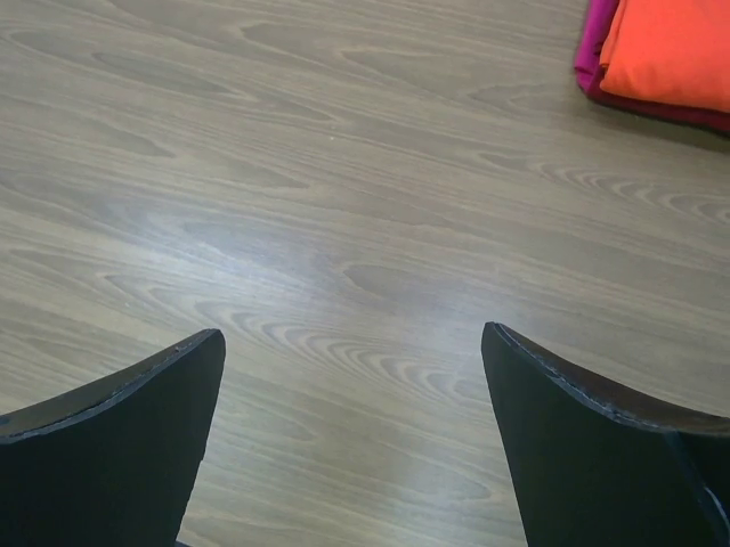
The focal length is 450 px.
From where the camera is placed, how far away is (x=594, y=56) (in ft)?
1.331

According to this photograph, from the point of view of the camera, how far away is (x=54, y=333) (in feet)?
1.312

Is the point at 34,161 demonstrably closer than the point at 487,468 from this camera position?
No

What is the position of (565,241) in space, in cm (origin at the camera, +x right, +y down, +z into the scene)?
(17.6, -3.2, 40.0)

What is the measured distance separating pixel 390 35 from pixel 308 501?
439mm

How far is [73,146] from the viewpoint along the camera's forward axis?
0.436m

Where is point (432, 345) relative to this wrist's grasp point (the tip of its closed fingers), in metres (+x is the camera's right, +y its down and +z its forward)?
(0.061, 0.040, 0.237)

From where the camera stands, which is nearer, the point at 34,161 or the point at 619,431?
the point at 619,431

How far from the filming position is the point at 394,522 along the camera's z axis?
360 mm

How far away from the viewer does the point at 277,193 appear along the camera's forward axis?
0.419m

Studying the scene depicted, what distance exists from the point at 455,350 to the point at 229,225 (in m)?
0.232

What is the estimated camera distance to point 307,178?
16.55 inches

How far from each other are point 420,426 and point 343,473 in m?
0.073

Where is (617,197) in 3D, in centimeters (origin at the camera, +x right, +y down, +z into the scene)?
(22.7, -7.2, 40.6)

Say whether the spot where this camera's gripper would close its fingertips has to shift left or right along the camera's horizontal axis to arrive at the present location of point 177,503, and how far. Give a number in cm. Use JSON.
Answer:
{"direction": "left", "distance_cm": 4.3}

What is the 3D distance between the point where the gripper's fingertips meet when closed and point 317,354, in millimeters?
246

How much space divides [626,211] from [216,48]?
1.400 feet

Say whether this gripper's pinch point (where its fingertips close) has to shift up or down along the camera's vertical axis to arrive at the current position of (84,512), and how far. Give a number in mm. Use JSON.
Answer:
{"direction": "down", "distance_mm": 21}

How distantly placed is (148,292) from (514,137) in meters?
0.366

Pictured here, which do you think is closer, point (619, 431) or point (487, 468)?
point (619, 431)

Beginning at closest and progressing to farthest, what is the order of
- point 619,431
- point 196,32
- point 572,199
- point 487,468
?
point 619,431
point 487,468
point 572,199
point 196,32

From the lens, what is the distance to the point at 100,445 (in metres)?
0.081

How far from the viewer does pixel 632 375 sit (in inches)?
14.77

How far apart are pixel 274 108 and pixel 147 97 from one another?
0.129 m

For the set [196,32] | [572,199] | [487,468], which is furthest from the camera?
[196,32]

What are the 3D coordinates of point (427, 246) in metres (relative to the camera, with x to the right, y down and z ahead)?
(0.053, -0.027, 0.403)

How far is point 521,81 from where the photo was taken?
1.420 ft
